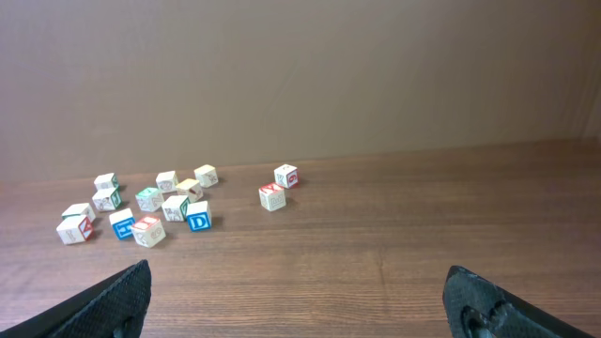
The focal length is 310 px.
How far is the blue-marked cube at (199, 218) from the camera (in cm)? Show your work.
Actual size ≈ 4.1 cm
Edge pixels: (196, 202), (201, 230)
Size in the image = √((201 - 196)² + (230 - 202)²) = 28 px
Distance from the camera = focal length × actual size / size in the image = 310 × 4.1 / 28 = 45.4 cm
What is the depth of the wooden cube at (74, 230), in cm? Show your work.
Actual size ≈ 3.9 cm
Edge pixels: (72, 217), (77, 243)
Size in the image = √((77 - 72)² + (243 - 217)²) = 26 px
Distance from the camera = focal length × actual size / size in the image = 310 × 3.9 / 26 = 46.5 cm
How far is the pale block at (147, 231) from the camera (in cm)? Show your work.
Actual size ≈ 4.2 cm
Edge pixels: (135, 240), (160, 222)
Size in the image = √((160 - 135)² + (240 - 222)²) = 31 px
Distance from the camera = focal length × actual size / size in the image = 310 × 4.2 / 31 = 42.0 cm
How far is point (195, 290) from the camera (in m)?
0.340
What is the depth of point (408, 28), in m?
0.521
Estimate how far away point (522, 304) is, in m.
0.068
